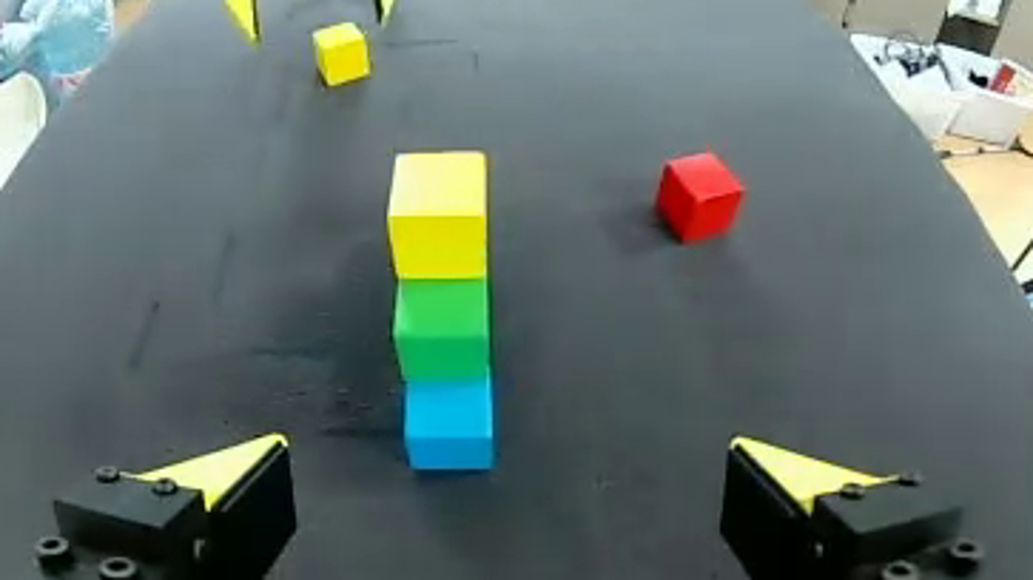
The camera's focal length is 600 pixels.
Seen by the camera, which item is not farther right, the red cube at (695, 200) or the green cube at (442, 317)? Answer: The green cube
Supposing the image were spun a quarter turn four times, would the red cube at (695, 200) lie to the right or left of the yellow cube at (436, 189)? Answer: Right
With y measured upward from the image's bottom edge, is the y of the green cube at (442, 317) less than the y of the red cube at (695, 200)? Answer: Yes
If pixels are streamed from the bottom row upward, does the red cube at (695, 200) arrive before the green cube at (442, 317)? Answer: No
